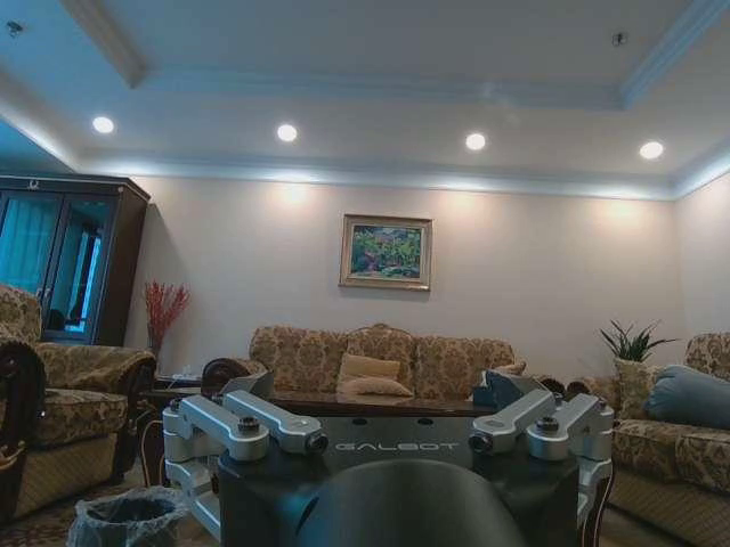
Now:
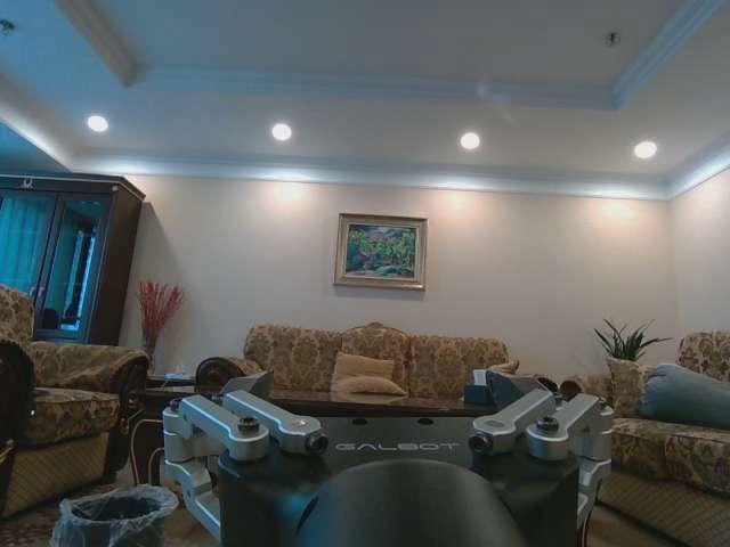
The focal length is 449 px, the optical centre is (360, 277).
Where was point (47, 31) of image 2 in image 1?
[54, 33]
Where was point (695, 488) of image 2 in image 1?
[706, 490]
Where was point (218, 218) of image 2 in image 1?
[223, 219]
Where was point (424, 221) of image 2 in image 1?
[430, 222]
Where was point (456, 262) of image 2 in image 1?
[462, 263]
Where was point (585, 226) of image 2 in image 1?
[591, 226]
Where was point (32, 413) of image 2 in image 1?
[42, 414]
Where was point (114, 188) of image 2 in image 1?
[120, 189]
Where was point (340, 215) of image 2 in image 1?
[345, 216]
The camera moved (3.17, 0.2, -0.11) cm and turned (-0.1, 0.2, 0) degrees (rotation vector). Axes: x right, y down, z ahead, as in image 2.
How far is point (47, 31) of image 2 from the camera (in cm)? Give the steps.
Match in image 1: (54, 33)
Lens distortion: small
Corrected for the turn = (54, 33) rotated by (0.1, -0.2, 0) degrees = (51, 31)
Parallax in x = 51 - 47 = 4 px, too small to triangulate
Estimated depth ≈ 268.2 cm
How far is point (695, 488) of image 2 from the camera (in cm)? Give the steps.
Match in image 1: (706, 490)
Lens distortion: small
Corrected for the turn = (706, 490) rotated by (0.1, -0.2, 0) degrees = (703, 488)
Parallax in x = 703 - 695 = 8 px, too small to triangulate
Estimated depth ≈ 163.4 cm
